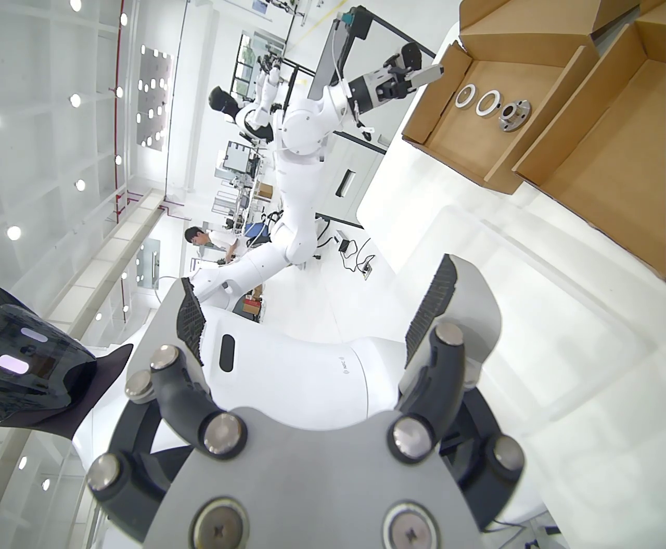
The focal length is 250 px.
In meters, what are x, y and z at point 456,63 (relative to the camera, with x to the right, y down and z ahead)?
(0.312, -0.459, 0.520)

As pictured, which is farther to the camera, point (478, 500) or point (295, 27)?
point (295, 27)

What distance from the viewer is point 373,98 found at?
0.412 metres

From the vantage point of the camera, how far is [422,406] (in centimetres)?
6.0

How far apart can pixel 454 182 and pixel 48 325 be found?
77.7 cm

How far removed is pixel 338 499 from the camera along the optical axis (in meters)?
0.048

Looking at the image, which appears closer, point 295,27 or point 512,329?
point 512,329

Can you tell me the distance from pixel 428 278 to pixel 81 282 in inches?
207.41

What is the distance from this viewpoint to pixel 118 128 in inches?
158.57

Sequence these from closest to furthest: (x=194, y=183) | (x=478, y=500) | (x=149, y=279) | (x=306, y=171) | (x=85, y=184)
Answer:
(x=478, y=500) < (x=306, y=171) < (x=85, y=184) < (x=194, y=183) < (x=149, y=279)

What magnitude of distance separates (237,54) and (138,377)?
5182 mm

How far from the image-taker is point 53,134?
2.980 m

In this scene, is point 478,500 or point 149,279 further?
point 149,279

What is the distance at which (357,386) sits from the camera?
1.507 ft

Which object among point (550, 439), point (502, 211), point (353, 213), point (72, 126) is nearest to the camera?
point (550, 439)

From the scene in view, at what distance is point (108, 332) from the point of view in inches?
176.80

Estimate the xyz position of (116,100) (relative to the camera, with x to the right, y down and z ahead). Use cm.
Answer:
(-320.3, -267.5, 378.7)

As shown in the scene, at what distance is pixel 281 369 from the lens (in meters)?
0.424

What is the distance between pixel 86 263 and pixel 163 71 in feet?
11.236

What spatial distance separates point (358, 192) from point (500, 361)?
0.937m

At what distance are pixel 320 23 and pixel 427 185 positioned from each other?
172.35 inches

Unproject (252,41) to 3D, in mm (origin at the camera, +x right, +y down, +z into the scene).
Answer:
(-1014, -3520, 3692)

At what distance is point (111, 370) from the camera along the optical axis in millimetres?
386
